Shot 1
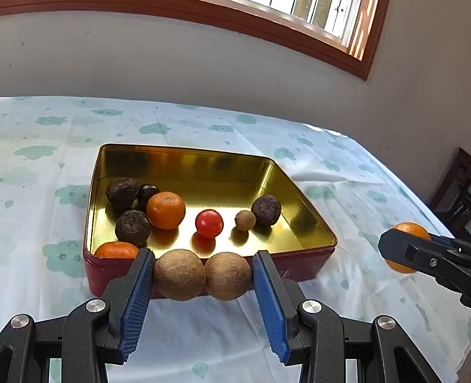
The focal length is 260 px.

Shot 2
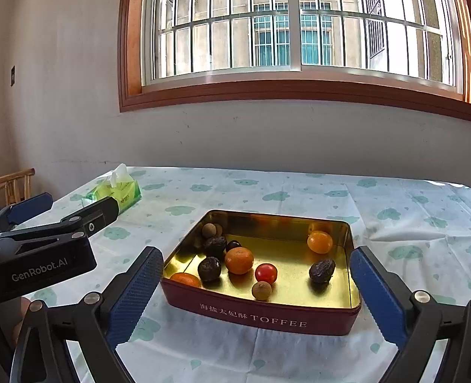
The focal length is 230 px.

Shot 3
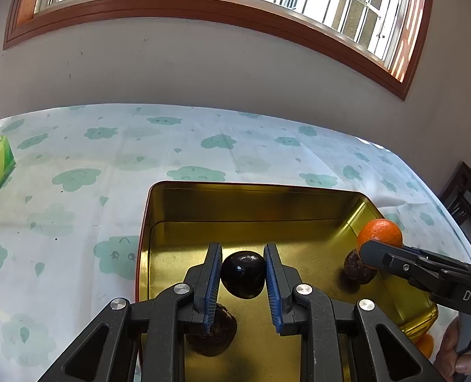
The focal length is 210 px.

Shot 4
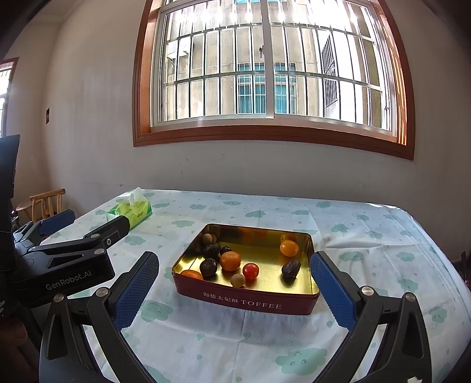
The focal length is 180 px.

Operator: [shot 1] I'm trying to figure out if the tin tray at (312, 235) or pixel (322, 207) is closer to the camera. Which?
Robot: the tin tray at (312, 235)
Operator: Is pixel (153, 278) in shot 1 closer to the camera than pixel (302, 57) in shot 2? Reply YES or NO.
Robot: YES
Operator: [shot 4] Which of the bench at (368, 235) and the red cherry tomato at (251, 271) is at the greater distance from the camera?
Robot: the bench
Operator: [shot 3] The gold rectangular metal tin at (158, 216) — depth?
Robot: around 17.9cm
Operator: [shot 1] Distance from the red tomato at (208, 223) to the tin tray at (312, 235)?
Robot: around 12.1cm
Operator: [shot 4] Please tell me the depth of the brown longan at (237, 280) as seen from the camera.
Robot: around 28.8cm
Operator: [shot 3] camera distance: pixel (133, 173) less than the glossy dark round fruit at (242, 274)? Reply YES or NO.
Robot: NO
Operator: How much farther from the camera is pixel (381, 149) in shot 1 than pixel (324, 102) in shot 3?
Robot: 55.3cm
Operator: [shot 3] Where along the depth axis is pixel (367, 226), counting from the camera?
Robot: around 13.9cm
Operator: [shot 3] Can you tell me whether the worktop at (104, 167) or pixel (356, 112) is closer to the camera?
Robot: the worktop at (104, 167)
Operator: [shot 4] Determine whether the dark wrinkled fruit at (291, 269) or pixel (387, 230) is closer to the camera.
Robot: the dark wrinkled fruit at (291, 269)
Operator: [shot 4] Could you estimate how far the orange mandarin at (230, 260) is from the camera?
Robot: around 32.7cm
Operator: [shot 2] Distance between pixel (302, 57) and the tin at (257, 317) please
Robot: around 85.7cm
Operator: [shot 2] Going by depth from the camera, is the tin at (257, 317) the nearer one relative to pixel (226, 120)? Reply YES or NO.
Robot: YES
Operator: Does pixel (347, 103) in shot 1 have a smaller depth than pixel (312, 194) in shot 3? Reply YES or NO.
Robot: NO
